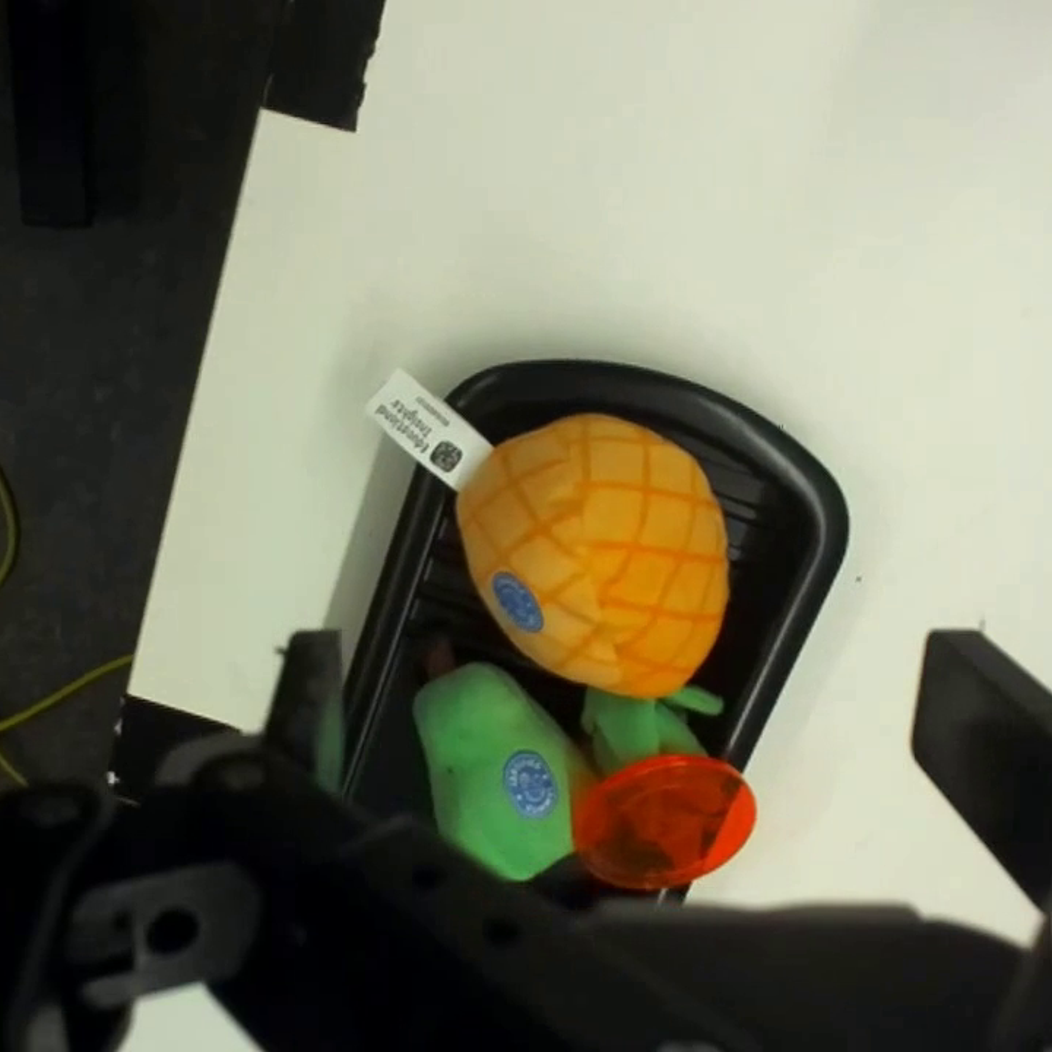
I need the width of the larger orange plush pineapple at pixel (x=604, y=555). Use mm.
81 mm.
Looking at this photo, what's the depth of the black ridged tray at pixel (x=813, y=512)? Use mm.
372 mm.
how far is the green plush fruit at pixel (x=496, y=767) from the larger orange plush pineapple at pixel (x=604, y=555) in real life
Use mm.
104 mm.
